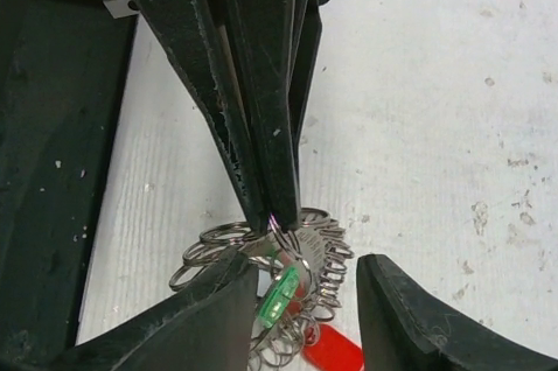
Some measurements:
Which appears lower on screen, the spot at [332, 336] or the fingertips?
The spot at [332, 336]
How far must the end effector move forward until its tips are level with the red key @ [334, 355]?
Around 3 cm
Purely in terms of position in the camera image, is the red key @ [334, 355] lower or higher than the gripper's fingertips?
Lower
